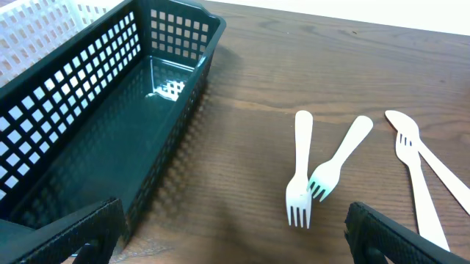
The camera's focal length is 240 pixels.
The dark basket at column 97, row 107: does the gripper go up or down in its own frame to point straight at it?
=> down
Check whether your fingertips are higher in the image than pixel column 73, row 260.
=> yes
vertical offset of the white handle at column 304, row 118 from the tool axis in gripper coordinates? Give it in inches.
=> down: 1.8 inches
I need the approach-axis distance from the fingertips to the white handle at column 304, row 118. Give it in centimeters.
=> ~22.5 centimeters
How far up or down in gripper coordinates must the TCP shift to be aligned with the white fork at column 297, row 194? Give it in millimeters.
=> down: 90 millimeters
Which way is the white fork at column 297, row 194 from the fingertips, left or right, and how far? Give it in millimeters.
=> right: 66 millimeters
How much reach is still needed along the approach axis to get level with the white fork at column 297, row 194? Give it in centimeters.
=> ~12.4 centimeters
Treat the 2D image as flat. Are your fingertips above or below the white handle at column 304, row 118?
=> below
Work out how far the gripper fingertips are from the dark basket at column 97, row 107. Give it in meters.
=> ~0.262 meters
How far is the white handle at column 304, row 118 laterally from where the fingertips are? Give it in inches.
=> right: 3.7 inches
